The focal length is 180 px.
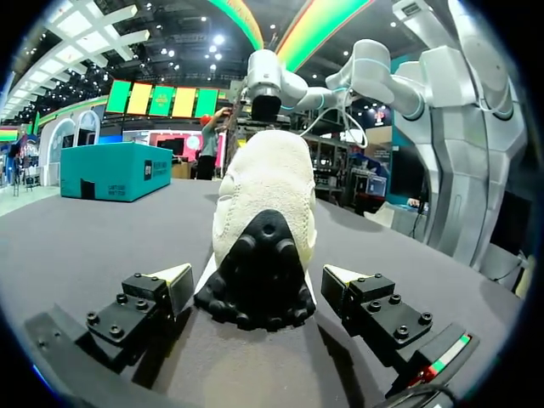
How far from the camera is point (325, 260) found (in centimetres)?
20.4

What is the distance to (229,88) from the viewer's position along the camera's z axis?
4.606 meters

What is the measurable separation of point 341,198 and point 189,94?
15.831 feet

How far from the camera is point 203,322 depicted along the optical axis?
0.096 m

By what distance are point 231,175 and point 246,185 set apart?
15 millimetres

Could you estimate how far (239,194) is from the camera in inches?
3.60

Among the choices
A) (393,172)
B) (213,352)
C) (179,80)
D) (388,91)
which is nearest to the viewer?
(213,352)

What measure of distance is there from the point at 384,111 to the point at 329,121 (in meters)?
2.990

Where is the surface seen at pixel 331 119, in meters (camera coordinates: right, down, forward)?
(1.048, -1.356, 2.545)

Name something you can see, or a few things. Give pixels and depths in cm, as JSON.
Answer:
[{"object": "shoe", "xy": [264, 205], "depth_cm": 8.9}]

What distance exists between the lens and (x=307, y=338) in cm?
9.0

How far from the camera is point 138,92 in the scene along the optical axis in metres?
3.592

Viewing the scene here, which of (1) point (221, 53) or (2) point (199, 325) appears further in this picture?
(1) point (221, 53)

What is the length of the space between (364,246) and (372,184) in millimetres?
4815

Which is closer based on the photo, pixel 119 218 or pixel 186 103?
pixel 119 218

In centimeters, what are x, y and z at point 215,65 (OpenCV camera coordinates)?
(-156.3, -428.5, 419.0)

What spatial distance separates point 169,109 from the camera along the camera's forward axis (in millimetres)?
4102

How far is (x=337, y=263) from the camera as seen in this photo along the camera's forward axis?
7.85 inches
